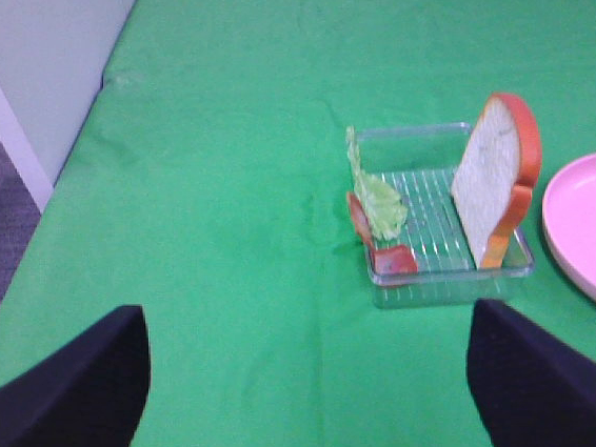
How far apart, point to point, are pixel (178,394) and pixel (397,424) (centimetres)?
approximately 16.9cm
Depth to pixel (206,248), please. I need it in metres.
approximately 0.513m
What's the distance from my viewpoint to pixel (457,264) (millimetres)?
approximately 481mm
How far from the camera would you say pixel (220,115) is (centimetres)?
approximately 65.9cm
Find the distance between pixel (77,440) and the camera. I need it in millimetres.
approximately 89mm
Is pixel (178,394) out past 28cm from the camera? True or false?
true
